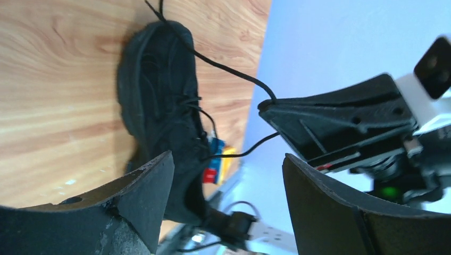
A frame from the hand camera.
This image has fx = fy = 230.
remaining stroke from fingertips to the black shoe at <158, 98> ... 109 millimetres
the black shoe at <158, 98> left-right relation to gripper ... left
